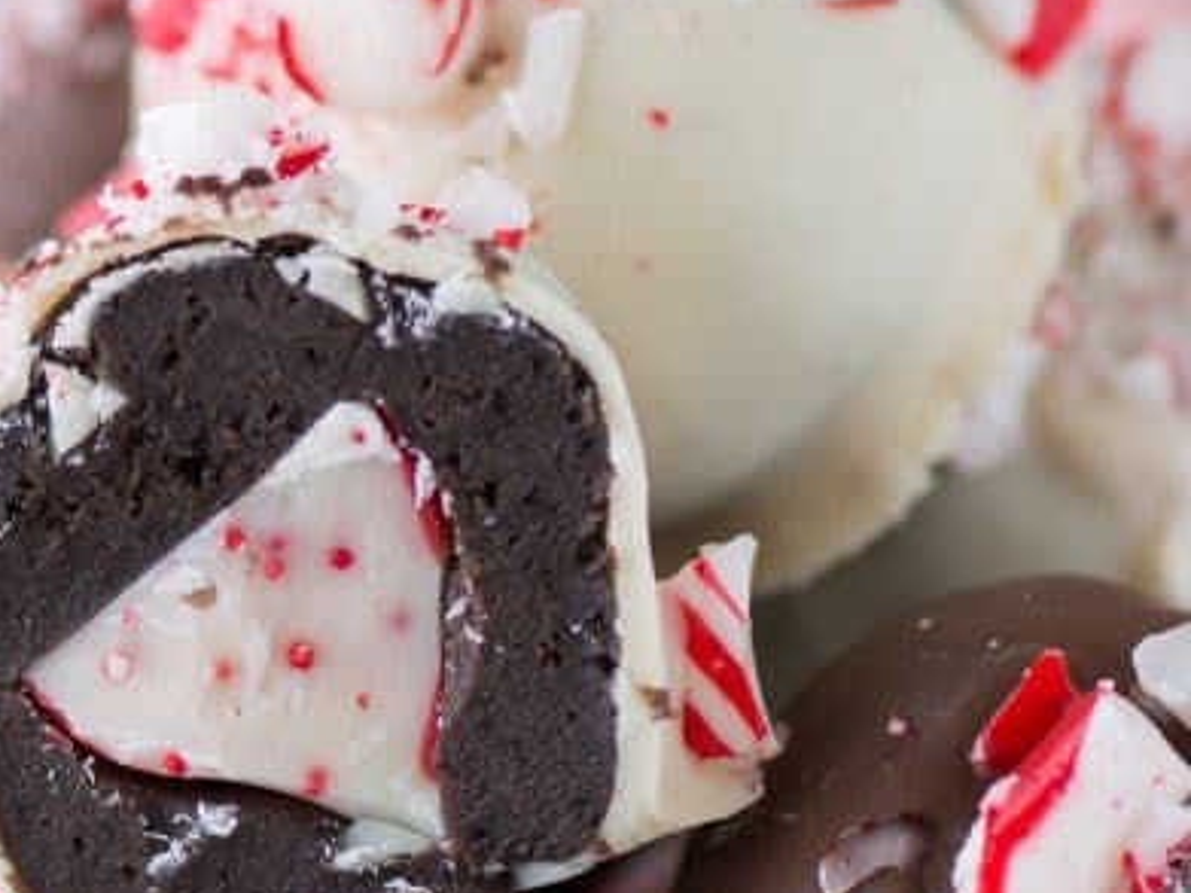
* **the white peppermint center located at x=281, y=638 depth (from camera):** 7.4 inches.
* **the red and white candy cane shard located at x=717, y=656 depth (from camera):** 7.6 inches.
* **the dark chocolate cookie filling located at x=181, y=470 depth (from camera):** 7.3 inches.
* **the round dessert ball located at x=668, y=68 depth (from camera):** 8.2 inches.
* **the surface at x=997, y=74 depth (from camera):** 8.5 inches.
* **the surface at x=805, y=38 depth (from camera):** 8.2 inches.
